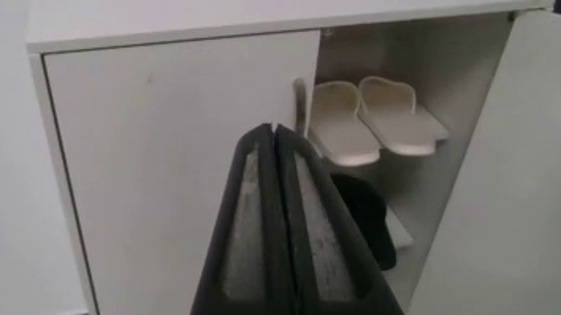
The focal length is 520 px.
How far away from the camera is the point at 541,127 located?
0.563m

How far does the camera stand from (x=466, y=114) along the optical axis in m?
0.628

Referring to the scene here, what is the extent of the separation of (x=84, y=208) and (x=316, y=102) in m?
0.315

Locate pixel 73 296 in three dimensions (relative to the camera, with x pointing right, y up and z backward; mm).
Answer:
(-366, -247, -883)

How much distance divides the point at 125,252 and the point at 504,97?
16.57 inches

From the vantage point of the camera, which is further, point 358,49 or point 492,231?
point 358,49

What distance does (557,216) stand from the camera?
0.601 meters

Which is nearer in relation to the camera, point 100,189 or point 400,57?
point 100,189

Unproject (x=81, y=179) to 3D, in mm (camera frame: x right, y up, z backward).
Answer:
(-172, -19, -433)

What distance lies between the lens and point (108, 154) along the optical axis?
429 mm

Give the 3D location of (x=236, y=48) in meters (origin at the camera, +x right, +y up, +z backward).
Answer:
(-0.036, 0.088, -0.419)

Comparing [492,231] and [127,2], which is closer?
[127,2]

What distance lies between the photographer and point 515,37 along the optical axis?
53.2 centimetres

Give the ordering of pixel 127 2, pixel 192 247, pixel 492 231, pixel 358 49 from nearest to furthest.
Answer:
pixel 127 2 < pixel 192 247 < pixel 492 231 < pixel 358 49

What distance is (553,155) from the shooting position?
570mm

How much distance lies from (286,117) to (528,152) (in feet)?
0.923

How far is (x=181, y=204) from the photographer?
1.620 ft

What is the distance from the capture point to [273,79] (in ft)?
1.476

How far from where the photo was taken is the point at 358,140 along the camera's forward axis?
2.014ft

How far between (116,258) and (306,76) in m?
0.256

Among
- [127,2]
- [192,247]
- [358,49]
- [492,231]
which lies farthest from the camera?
[358,49]

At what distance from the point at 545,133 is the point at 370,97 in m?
0.200

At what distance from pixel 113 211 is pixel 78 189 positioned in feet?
0.140
